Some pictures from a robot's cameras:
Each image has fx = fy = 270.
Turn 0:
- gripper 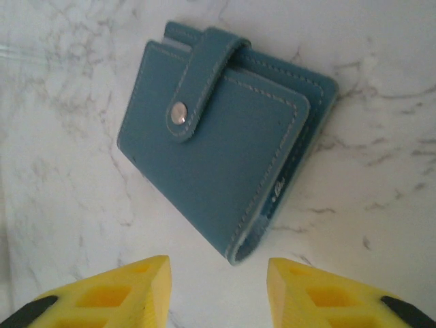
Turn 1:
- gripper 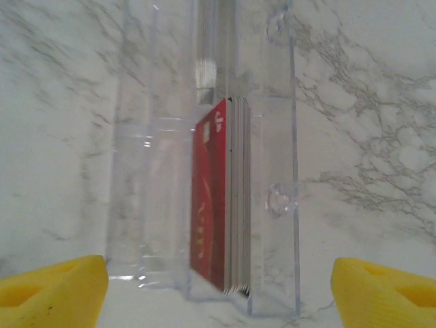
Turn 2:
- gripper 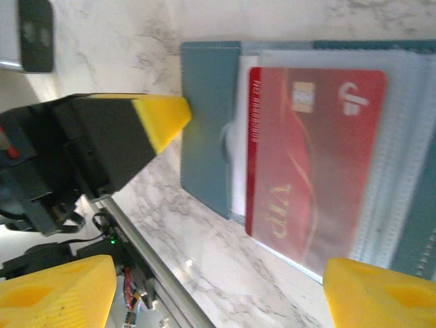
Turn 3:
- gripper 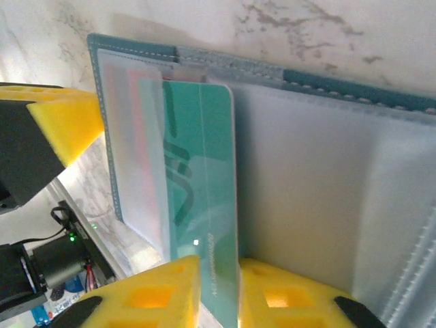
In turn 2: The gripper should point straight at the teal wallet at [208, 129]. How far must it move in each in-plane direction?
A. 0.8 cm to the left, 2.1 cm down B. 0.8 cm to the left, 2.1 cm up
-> B
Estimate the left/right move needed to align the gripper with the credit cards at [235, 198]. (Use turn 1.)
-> 0.7 cm to the right
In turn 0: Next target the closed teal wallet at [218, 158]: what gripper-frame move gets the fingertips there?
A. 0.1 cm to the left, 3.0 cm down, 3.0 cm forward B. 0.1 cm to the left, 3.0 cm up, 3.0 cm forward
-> B
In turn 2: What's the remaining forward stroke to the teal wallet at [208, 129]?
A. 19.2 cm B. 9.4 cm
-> B
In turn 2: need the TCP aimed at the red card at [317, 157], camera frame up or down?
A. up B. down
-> A
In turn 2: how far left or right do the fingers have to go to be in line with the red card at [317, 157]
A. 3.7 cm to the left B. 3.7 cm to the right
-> B
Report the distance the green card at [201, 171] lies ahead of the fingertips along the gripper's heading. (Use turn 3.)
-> 1.1 cm
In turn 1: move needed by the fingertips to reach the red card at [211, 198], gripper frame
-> 0.4 cm to the left, 0.1 cm up, 4.6 cm forward
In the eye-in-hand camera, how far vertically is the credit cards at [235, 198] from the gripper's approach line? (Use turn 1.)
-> 0.9 cm up
